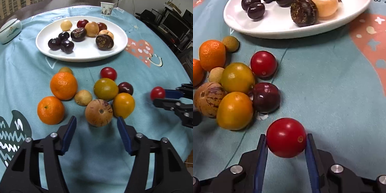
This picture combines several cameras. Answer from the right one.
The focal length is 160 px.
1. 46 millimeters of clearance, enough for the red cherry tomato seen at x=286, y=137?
yes
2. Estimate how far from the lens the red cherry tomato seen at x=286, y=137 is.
10.3 centimeters
